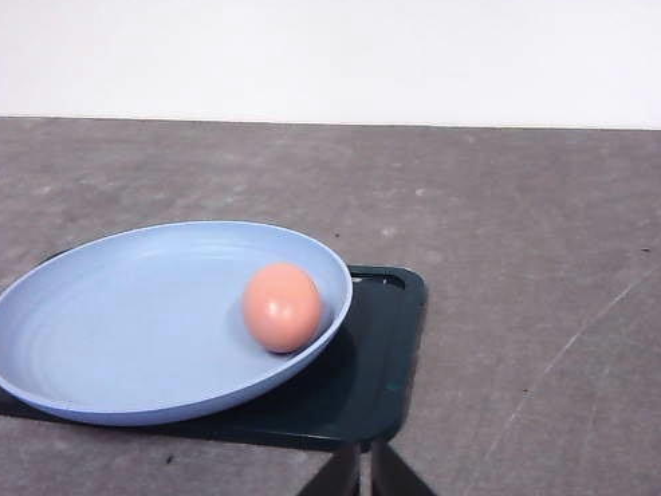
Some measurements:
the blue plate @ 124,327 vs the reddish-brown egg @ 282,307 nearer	reddish-brown egg
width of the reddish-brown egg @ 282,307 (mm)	43
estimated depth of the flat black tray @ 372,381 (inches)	13
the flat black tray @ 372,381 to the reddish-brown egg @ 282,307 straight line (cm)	6
